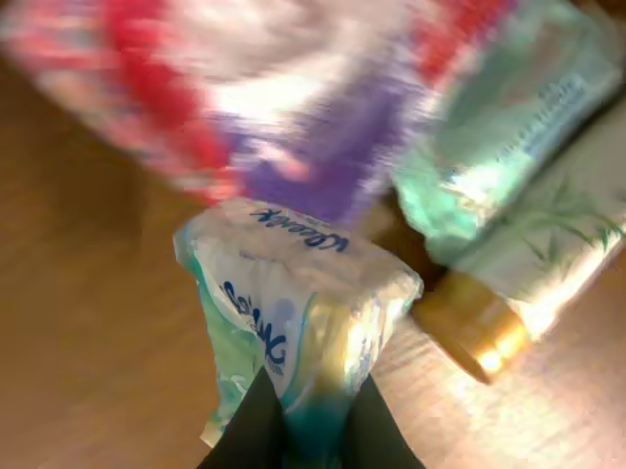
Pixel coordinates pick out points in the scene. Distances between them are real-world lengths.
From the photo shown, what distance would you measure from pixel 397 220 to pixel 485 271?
4.8cm

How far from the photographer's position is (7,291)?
18.8cm

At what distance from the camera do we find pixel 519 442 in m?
0.26

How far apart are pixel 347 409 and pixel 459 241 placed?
0.485 feet

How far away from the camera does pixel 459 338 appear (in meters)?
0.19

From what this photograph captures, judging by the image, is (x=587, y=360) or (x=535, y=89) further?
(x=587, y=360)

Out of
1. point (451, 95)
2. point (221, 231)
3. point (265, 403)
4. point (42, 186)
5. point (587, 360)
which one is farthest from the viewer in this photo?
point (587, 360)

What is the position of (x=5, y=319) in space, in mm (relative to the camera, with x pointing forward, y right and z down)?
(190, -141, 39)

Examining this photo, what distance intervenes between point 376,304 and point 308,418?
23mm

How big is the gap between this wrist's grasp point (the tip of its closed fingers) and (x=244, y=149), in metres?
0.08

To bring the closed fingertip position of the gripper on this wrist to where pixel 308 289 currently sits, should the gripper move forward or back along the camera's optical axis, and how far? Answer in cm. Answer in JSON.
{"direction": "back", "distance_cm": 1.8}

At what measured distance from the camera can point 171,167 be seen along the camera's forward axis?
13.8 centimetres

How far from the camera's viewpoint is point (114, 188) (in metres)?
0.19

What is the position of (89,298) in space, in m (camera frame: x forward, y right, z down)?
(0.195, -0.105, 0.030)

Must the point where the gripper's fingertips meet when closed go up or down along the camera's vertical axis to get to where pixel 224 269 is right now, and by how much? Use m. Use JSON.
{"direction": "up", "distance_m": 0.027}

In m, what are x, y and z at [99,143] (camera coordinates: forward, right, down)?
(0.184, -0.094, -0.040)

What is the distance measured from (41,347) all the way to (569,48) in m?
0.27

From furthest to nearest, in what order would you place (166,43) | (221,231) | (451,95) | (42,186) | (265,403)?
1. (42,186)
2. (451,95)
3. (166,43)
4. (221,231)
5. (265,403)

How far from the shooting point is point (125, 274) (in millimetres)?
196

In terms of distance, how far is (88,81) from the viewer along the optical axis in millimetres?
130

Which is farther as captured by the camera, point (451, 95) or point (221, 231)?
point (451, 95)

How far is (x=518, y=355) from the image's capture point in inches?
7.32

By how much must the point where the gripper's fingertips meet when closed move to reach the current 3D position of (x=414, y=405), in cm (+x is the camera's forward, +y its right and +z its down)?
(14.1, 5.8, 6.1)

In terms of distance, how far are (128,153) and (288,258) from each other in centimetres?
13.3

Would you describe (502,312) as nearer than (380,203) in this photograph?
Yes

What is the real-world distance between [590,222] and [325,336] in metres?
0.17

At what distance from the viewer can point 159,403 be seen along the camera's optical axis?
8.29 inches
